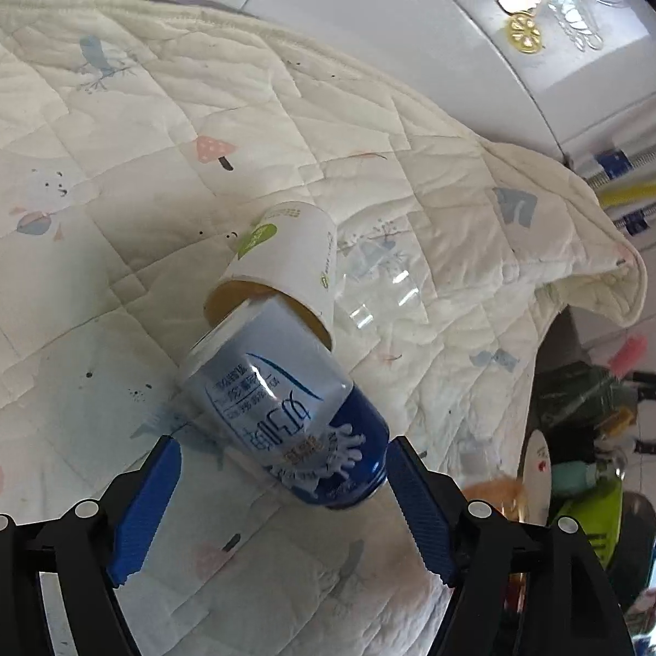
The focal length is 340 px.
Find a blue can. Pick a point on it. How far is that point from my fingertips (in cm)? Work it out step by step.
Where the fingertips would meet: at (283, 441), depth ≈ 13.1 cm
Blue can: at (261, 371), depth ≈ 13.2 cm
Forward = object depth − fingertip depth = 13.2 − 13.1 = 0.1 cm
Right of the fingertips ≈ -0.9 cm
Down from the fingertips ≈ -2.8 cm
Total distance = √(forward² + right² + down²) = √(0.1² + (-0.9)² + (-2.8)²) = 2.9 cm
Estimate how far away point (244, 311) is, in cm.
13.6
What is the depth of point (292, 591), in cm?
17.2
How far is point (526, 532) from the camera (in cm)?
6.2
